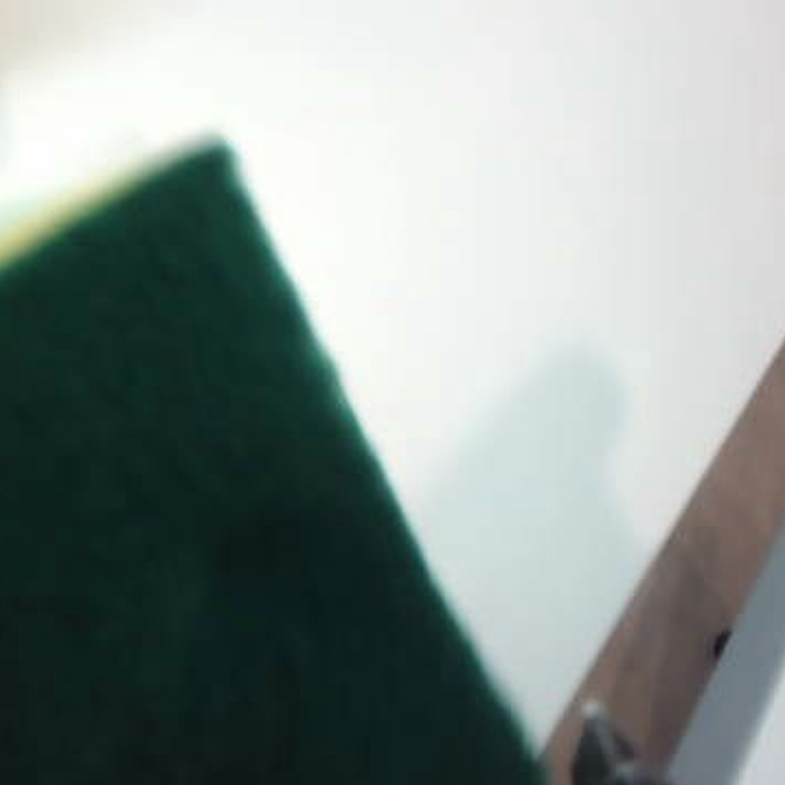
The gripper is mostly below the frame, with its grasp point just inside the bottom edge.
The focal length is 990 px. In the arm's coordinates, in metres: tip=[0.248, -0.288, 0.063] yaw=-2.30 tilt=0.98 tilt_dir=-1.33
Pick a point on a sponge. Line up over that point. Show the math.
Sponge: pixel (93, 549)
Spot straight below the gripper: (43, 722)
Gap right in the picture ≈ 0.005 m
Gap up in the picture ≈ 0.020 m
Picture right, in the arm's axes = (cos(yaw), sin(yaw)) = (cos(-2.30), sin(-2.30)) = (-0.666, -0.746)
Picture up, in the arm's axes = (-sin(yaw), cos(yaw)) = (0.746, -0.666)
Move = gap right × picture right + gap up × picture up = 0.005 × (-0.666, -0.746) + 0.020 × (0.746, -0.666) = (0.012, -0.017) m
Target = tip + move = (0.248, -0.288) + (0.012, -0.017) = (0.260, -0.305) m
Distance to move = √(0.012² + (-0.017)²) = 0.021 m
Lined up to begin with (within 0.02 m)? 0.021 ≥ 0.02, so no
